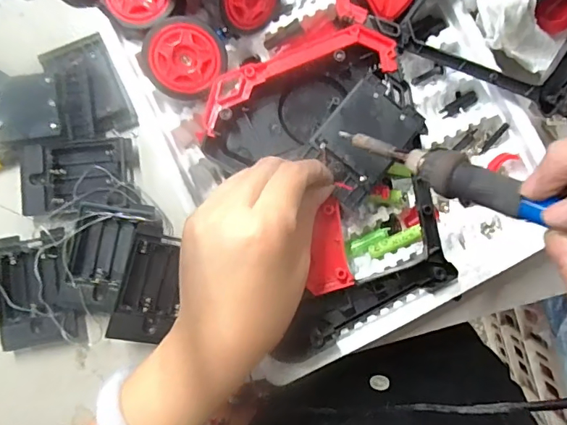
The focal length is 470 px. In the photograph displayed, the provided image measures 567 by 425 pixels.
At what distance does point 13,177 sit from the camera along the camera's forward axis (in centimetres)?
38.6

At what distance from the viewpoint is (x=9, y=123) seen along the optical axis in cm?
38.6

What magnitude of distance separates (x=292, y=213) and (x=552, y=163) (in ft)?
0.41

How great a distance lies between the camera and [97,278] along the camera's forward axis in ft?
1.24

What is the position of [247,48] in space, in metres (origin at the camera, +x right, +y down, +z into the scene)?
(-0.027, -0.127, 0.358)

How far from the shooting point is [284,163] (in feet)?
0.85

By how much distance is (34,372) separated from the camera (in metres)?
0.39

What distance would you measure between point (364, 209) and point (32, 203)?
25.4cm

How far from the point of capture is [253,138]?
331 millimetres

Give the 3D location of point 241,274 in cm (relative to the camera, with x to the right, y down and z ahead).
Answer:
(-1.9, 3.0, 23.5)

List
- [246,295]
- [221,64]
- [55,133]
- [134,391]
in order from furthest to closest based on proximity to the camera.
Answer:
[55,133]
[221,64]
[134,391]
[246,295]

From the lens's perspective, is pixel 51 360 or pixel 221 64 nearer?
pixel 221 64

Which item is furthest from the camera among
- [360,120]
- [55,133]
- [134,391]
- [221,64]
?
[55,133]

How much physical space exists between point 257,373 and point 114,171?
7.30 inches

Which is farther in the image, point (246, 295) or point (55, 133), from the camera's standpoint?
point (55, 133)

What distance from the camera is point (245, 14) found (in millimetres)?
331

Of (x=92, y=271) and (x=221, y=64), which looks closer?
(x=221, y=64)

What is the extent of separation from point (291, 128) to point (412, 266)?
0.435 feet

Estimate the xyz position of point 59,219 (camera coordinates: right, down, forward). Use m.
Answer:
(-0.167, 0.004, 0.380)

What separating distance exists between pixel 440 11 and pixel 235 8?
159 mm

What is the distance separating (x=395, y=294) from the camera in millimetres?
331

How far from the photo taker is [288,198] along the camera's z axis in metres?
0.24

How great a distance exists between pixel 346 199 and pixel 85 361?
23.9cm
